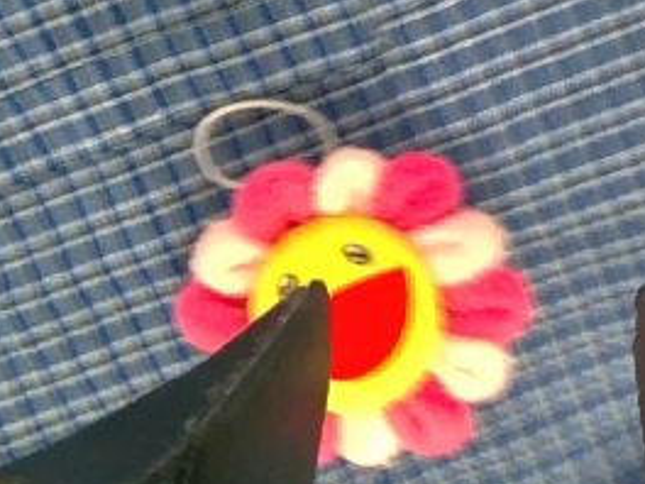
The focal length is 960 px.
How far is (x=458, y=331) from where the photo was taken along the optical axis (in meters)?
0.18

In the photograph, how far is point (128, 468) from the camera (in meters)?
0.09

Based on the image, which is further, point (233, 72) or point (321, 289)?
point (233, 72)

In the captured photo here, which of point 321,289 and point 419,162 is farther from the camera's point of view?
point 419,162

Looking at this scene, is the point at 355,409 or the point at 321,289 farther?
the point at 355,409

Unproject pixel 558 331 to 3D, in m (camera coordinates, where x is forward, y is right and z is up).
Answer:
(0.189, 0.048, -0.018)

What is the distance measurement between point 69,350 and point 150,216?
0.03 m

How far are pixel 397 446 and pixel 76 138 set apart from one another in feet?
0.29

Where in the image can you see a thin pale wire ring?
[260,140]

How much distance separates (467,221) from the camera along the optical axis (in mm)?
176

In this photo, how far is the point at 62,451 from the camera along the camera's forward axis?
3.66 inches

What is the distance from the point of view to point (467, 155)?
18.3cm

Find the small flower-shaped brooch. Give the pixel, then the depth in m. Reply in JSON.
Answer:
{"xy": [350, 304], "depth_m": 0.178}

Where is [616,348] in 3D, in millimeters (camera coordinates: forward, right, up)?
(191, 60, -22)

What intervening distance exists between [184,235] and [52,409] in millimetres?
44

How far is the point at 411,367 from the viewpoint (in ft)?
0.59

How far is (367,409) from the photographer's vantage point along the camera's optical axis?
0.18m

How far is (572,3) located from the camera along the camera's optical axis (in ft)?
0.57

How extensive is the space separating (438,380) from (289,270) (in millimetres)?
35
